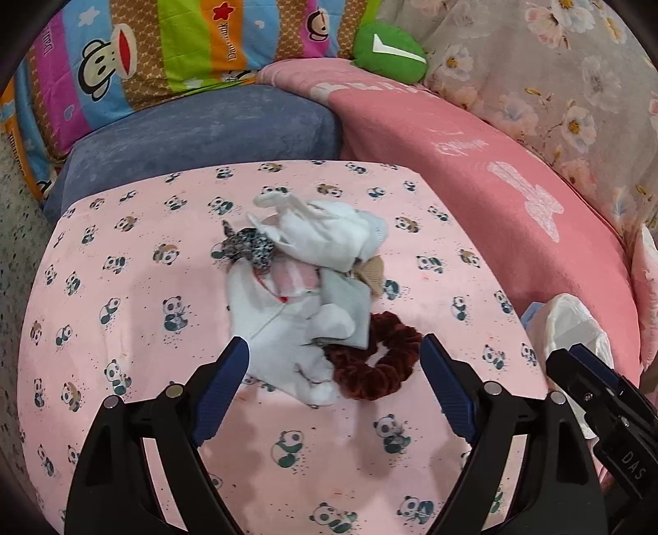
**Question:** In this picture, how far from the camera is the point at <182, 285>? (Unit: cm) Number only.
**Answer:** 21.5

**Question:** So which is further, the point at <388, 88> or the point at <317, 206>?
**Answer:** point at <388, 88>

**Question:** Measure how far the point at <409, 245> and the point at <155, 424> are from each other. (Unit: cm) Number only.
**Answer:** 30.4

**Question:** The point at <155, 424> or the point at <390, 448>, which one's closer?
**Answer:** point at <155, 424>

